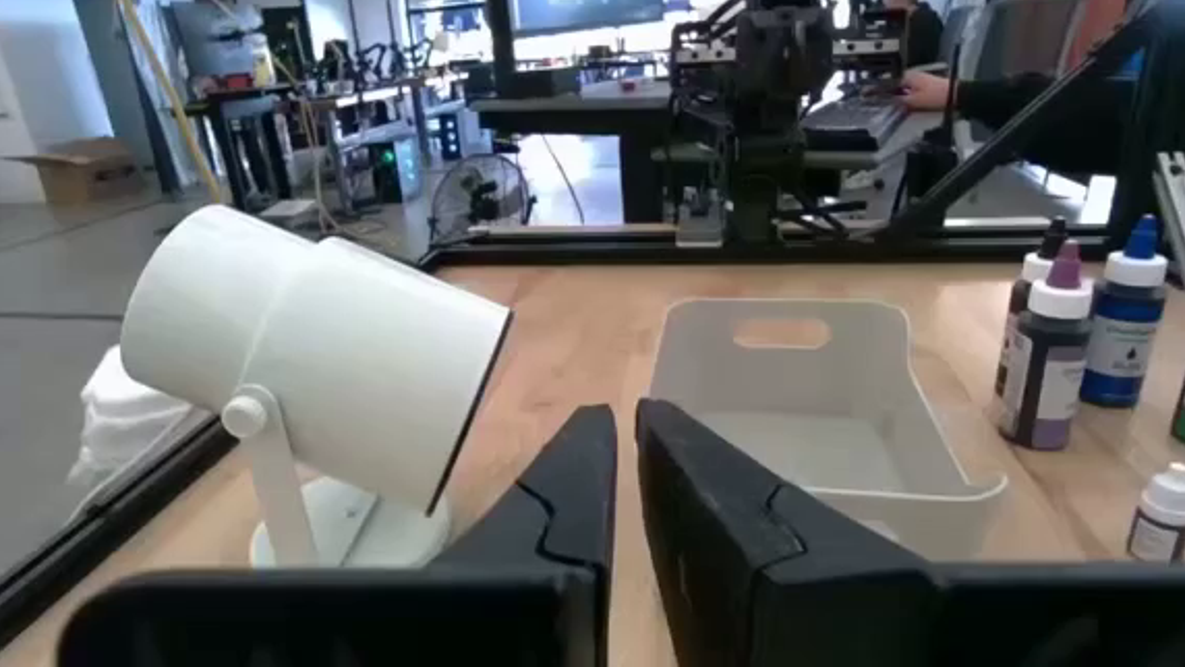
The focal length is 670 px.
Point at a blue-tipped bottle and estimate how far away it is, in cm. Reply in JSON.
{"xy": [1128, 293], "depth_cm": 39.7}
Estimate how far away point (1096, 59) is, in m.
0.610
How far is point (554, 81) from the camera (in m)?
1.279
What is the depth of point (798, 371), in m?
0.423
